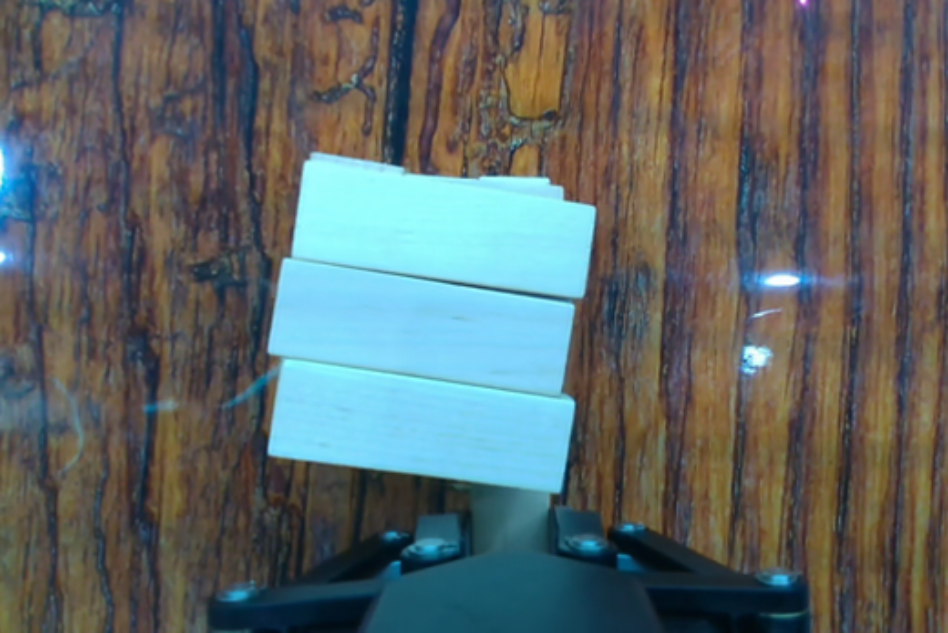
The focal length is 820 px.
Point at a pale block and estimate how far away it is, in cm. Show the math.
Pixel: (365, 420)
Opposite edges: (276, 407), (567, 446)
Size in pixels = √((567 − 276)² + (446 − 407)²) = 294 px
True size ≈ 7.5 cm
Distance from the camera = focal length × true size ÷ size in pixels = 820 × 7.5 ÷ 294 = 20.9 cm
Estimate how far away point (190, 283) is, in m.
0.290
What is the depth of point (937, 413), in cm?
31.7
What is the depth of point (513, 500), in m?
0.217
